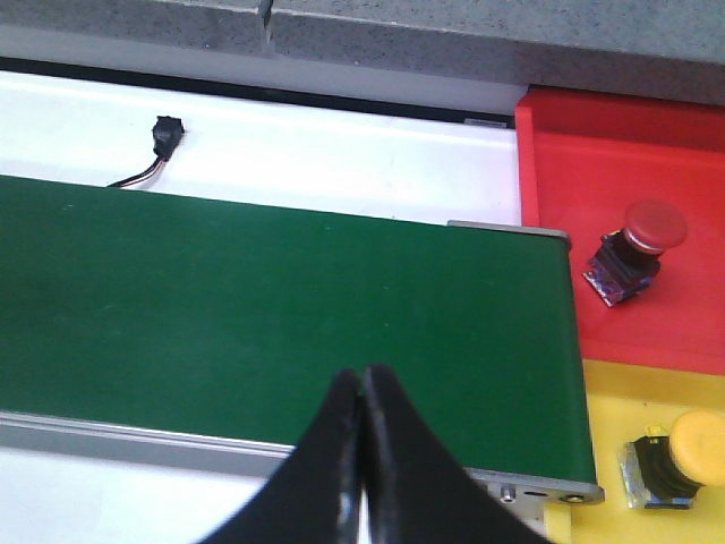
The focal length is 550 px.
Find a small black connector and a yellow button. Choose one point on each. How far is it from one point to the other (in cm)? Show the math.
Small black connector: pixel (167, 130), depth ≈ 45.9 cm
Yellow button: pixel (698, 431), depth ≈ 27.7 cm
Gap in the image plane ≈ 38.0 cm
Depth gap = 45.9 - 27.7 = 18.2 cm
Total distance = sqrt(gap in the image plane^2 + depth gap^2) = sqrt(38.0^2 + 18.2^2) = 42.1 cm
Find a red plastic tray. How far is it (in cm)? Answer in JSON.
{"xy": [597, 153], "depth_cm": 47.9}
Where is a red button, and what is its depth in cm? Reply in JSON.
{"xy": [655, 223], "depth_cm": 34.1}
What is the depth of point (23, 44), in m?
0.50
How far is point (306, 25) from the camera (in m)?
0.43
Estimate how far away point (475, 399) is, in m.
0.28
